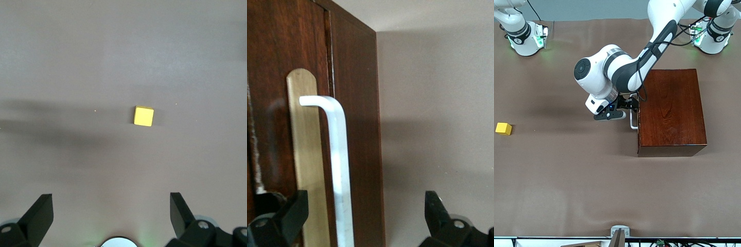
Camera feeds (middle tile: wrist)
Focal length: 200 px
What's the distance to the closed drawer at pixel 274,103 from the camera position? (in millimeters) 131mm
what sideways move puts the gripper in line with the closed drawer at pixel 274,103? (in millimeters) 58mm to the left
